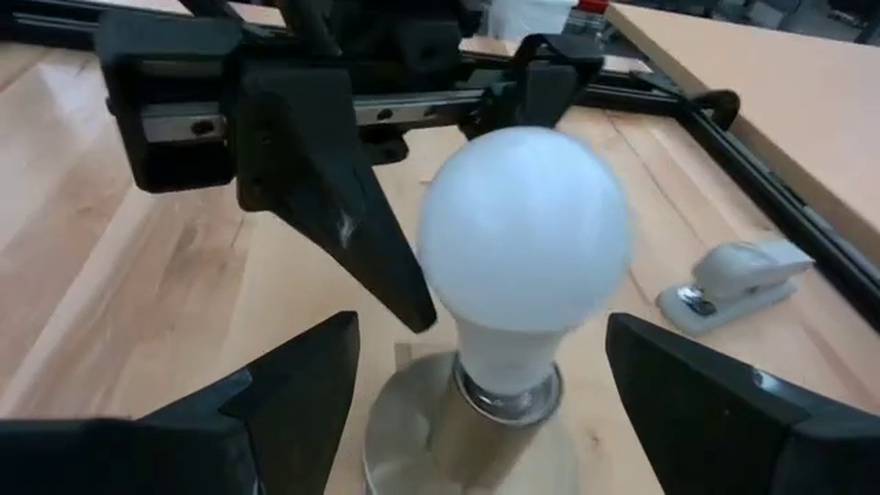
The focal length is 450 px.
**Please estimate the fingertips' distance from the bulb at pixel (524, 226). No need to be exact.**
3 centimeters.

